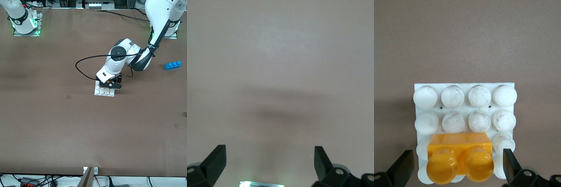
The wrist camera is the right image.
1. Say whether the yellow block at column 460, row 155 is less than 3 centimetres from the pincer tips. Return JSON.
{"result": true}
